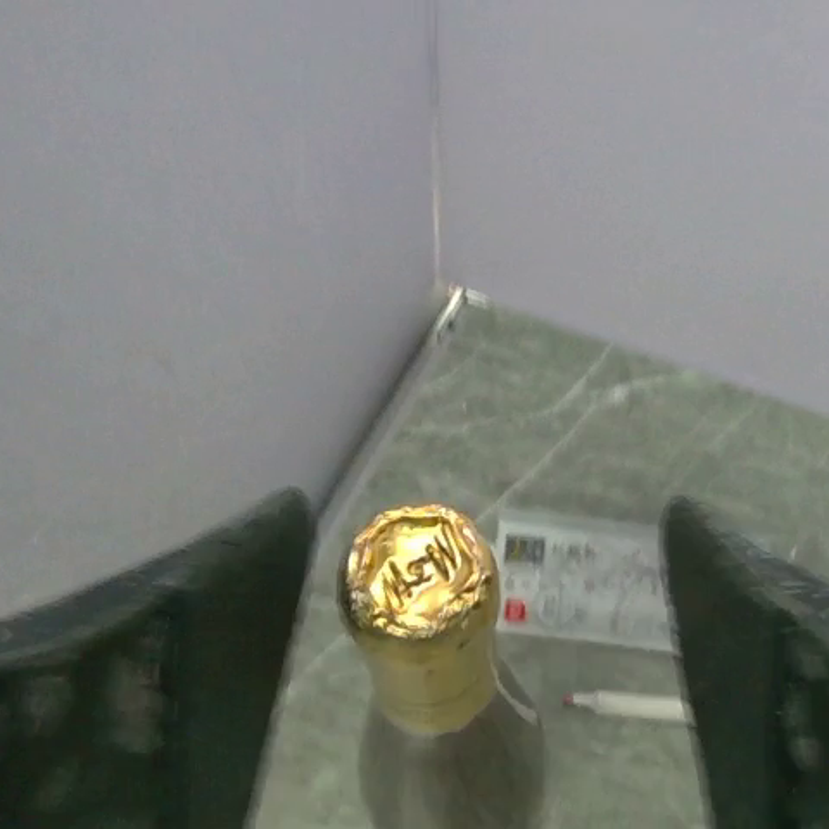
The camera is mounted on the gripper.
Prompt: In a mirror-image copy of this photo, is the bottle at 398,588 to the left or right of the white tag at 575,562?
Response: right

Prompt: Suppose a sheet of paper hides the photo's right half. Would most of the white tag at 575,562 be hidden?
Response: yes

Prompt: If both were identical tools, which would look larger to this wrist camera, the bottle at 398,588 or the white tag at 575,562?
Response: the bottle

